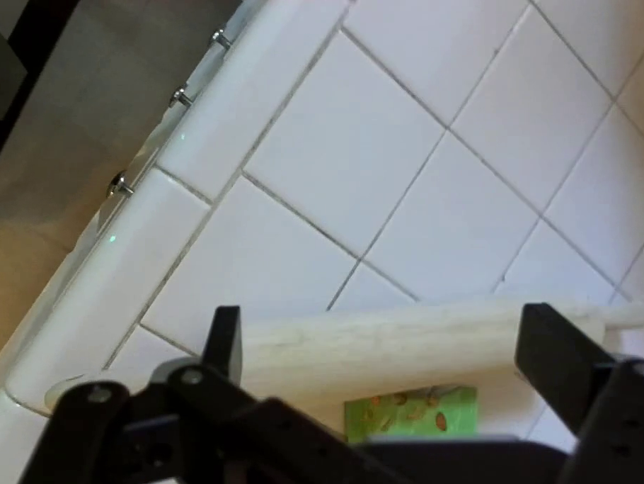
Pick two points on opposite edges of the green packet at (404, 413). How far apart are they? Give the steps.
True size ~ 10.5 cm
Edge pixels: (343, 417), (477, 410)
Size in the image = sqrt((477 - 343)**2 + (417 - 410)**2) = 134 px
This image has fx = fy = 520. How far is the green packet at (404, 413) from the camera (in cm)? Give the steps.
Depth = focal length * true size / size in the image = 520 * 10.5 / 134 = 40.7 cm
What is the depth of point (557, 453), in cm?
9.4
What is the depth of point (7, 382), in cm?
29.3
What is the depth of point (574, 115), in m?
0.395
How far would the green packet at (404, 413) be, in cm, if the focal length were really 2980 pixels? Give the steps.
Depth = focal length * true size / size in the image = 2980 * 10.5 / 134 = 233.5 cm
